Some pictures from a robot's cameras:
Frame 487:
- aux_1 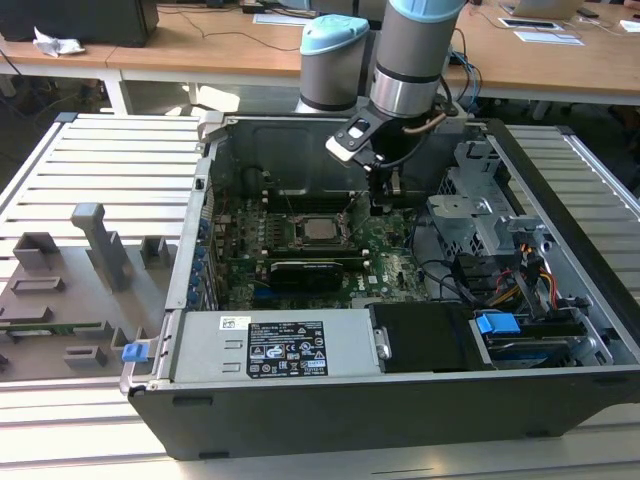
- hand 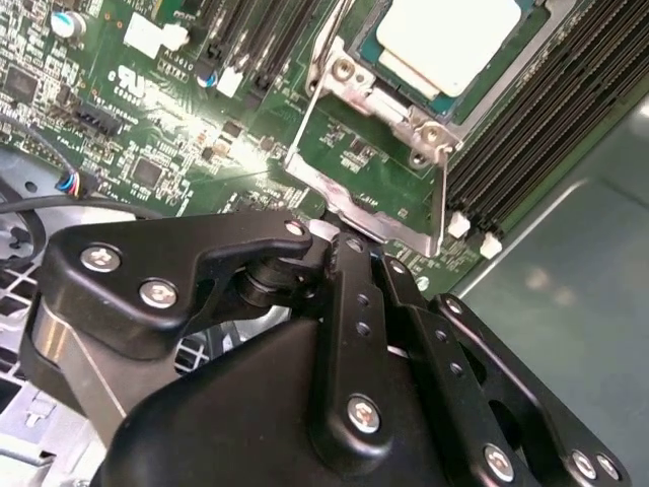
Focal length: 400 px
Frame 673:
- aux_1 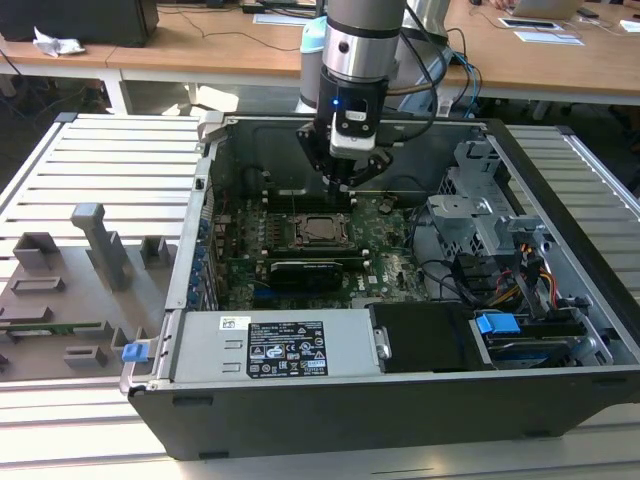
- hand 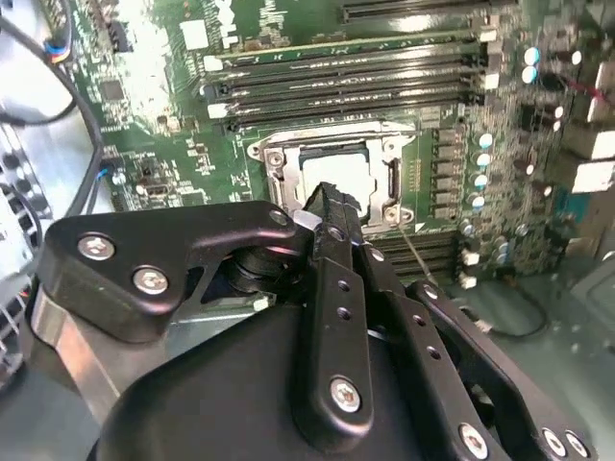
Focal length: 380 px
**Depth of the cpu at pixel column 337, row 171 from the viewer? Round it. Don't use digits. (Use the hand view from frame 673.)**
Twenty-three centimetres

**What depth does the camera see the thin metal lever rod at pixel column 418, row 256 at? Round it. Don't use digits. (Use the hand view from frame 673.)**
Twenty-seven centimetres

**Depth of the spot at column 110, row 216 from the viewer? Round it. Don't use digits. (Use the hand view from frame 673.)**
Eight centimetres

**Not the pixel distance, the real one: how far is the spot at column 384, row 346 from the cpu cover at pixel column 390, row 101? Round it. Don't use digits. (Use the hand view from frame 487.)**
Twelve centimetres

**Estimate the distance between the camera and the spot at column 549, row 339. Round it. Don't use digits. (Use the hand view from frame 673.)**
Twenty-three centimetres

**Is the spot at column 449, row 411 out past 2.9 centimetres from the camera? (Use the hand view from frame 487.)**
Yes

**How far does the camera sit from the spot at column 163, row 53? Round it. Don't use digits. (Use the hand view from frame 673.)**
Twenty-one centimetres

